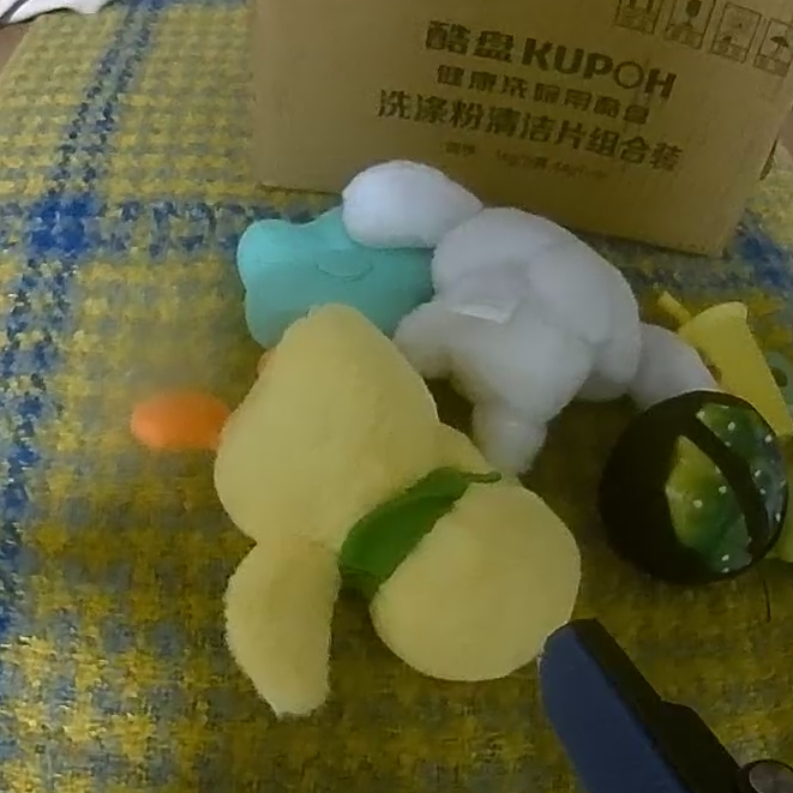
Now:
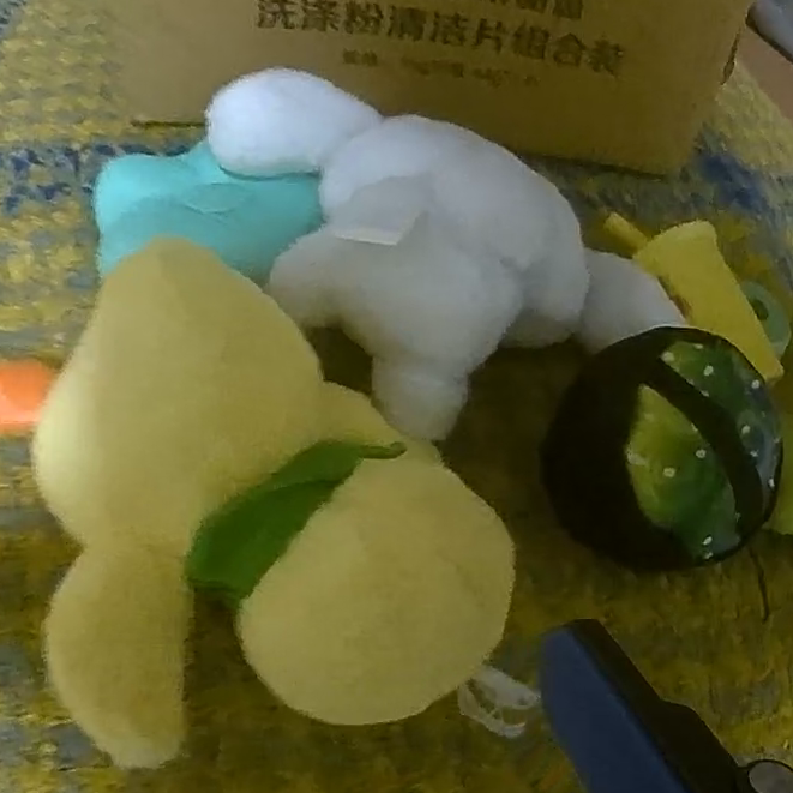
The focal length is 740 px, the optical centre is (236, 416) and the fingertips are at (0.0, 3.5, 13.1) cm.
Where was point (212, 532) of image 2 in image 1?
[360, 533]
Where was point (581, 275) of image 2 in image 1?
[636, 347]
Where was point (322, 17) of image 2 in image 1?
[432, 112]
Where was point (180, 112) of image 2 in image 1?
[304, 181]
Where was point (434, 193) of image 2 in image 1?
[528, 278]
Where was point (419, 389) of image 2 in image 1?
[510, 432]
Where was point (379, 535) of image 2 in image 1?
[485, 540]
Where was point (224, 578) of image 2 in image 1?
[368, 568]
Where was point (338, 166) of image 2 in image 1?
[449, 246]
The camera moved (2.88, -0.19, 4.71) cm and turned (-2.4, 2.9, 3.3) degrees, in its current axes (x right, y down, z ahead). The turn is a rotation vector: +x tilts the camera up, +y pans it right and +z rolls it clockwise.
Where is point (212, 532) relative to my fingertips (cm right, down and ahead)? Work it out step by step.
Match in image 1: (360, 533)
Lens distortion: small
Corrected for the turn = (360, 533) rotated by (2.4, -2.9, -3.3) degrees = (327, 495)
Shift in x = 327 - 212 = 115 px
Pixels from centre = 327 - 236 = 91 px
Depth = (focal length * move right - pixels from centre * move ahead) / shift = (740 * 2.88 - 91 * 4.71) / 115 = (2131.2 - 428.61) / 115 = 1702.59 / 115 = 14.8 cm
Right of the camera = (x - centre x) * depth / focal length = (212 - 236) * 14.8 / 740 = -0.5 cm
Down from the camera = (y - centre y) * depth / focal length = (532 - 416) * 14.8 / 740 = 2.3 cm
Offset = (right, down, depth) - fingertips = (-0.5, 2.3, 14.8) - (0.0, 3.5, 13.1) = (-0.5, -1.2, 1.7) cm
Would closing now pinch that exact spot? no
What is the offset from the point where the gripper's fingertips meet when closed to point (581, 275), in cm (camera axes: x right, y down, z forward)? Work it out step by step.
Match in image 1: (636, 347)
Lens distortion: too large to triangulate
Depth by eye: about 18.9 cm
Right of the camera: about 9.7 cm
Down from the camera: about -4.0 cm
Offset = (right, down, depth) - fingertips = (9.7, -4.0, 18.9) - (0.0, 3.5, 13.1) = (9.7, -7.5, 5.8) cm
Would closing now pinch that exact spot? no
